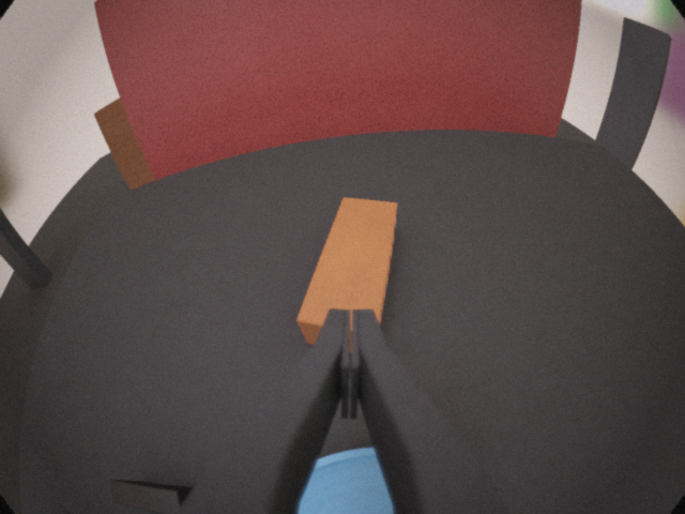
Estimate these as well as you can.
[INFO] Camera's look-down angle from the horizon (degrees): 49
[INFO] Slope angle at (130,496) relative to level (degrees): 0
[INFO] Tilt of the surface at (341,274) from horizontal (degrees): 0
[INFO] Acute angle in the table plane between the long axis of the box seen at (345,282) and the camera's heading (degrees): 18
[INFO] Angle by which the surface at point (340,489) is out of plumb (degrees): 73
